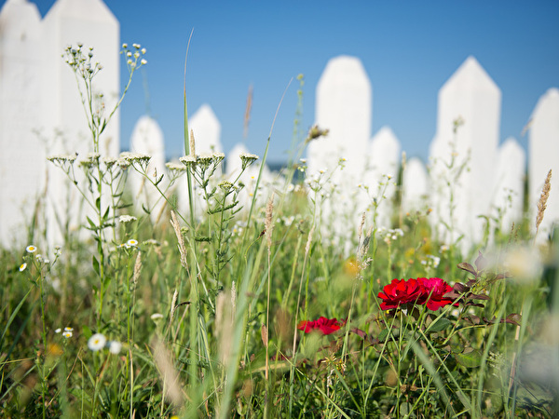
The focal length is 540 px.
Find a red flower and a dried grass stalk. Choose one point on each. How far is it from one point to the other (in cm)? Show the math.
Red flower: pixel (402, 293), depth ≈ 74.9 cm
Dried grass stalk: pixel (543, 200), depth ≈ 70.1 cm
Difference in the image plane ≈ 21.6 cm
Depth difference = 74.9 - 70.1 = 4.8 cm
Straight-line distance = √(difference in the image plane² + depth difference²) = √(21.6² + 4.8²) = 22.1 cm
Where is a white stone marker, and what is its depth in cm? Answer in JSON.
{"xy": [465, 152], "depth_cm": 238.9}
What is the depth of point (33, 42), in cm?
201.9
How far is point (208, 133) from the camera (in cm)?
322.7
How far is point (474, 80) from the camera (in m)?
2.315
